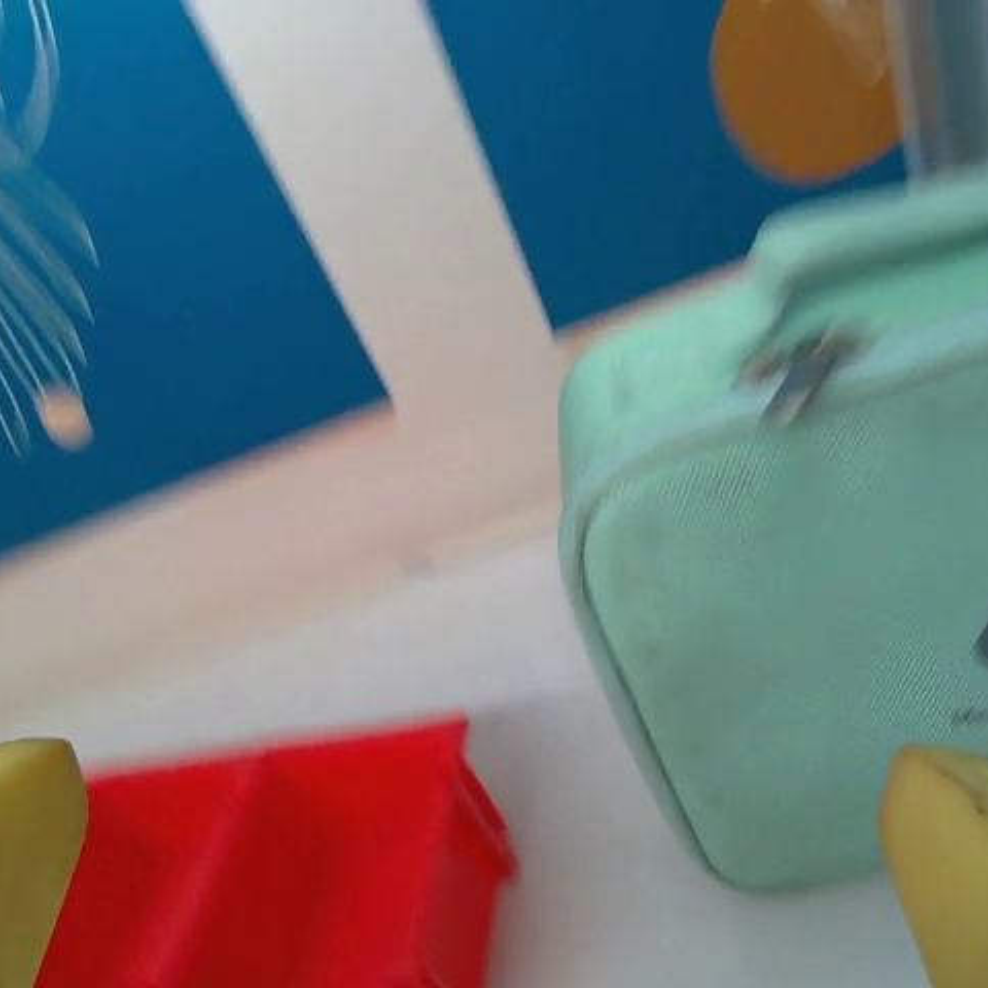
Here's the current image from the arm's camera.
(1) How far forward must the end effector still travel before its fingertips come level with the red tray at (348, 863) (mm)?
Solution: 225
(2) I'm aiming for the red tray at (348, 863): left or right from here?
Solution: left
